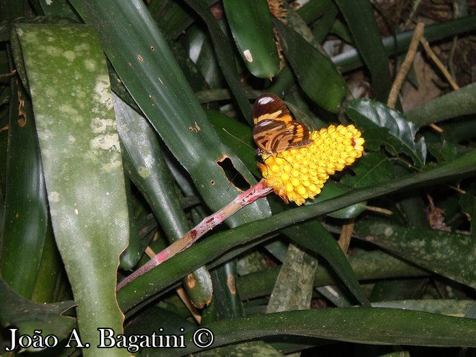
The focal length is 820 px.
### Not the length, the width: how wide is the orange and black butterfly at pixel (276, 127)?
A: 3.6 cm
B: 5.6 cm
A: 3.6 cm

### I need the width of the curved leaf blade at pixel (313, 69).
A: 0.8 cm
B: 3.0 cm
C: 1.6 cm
B: 3.0 cm

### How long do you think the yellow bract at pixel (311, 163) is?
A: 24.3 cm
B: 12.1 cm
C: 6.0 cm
C: 6.0 cm

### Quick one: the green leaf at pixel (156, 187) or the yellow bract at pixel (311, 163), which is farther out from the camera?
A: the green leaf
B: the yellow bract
A: the green leaf

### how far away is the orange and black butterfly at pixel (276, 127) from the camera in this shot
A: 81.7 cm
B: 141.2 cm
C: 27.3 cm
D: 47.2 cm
D: 47.2 cm

